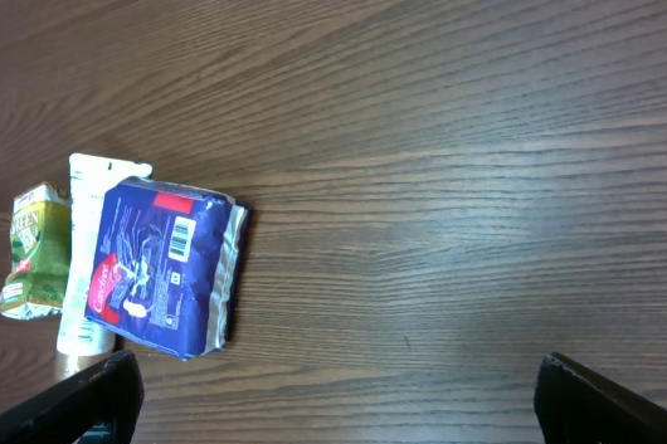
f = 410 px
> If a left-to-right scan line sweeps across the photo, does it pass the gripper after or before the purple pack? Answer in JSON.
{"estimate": "after"}
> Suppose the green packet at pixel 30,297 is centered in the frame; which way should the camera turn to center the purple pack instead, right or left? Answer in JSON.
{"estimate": "right"}
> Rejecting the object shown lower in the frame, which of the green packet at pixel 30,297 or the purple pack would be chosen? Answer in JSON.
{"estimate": "the purple pack"}
